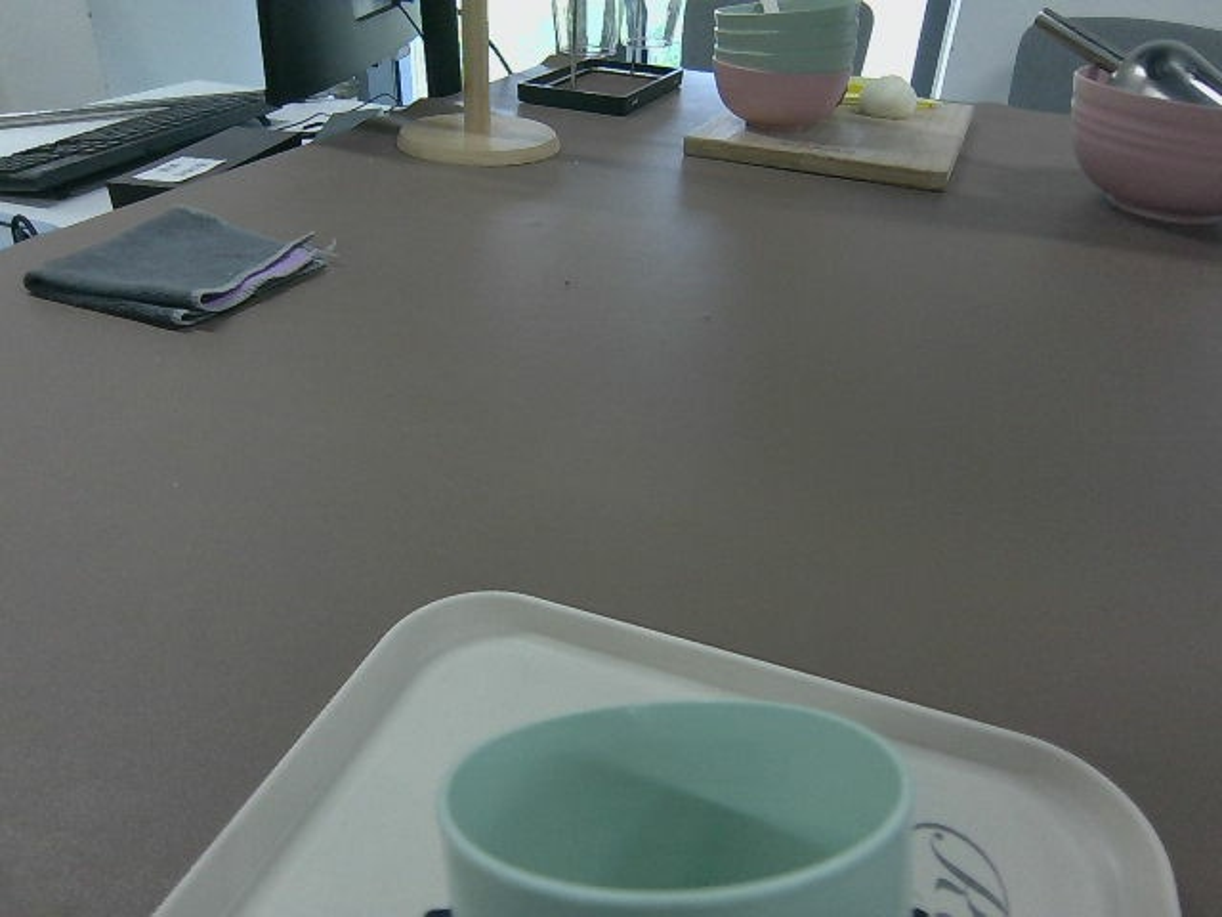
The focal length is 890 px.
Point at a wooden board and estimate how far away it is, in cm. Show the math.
Pixel: (913, 151)
Endpoints: (684, 147), (961, 147)
Apparent size = 961 − 684 = 277 px
Real size ≈ 26.1 cm
Depth = focal length × real size ÷ apparent size = 890 × 26.1 ÷ 277 = 83.9 cm
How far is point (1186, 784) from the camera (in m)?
0.26
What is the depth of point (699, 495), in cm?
36.9
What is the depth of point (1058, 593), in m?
0.33
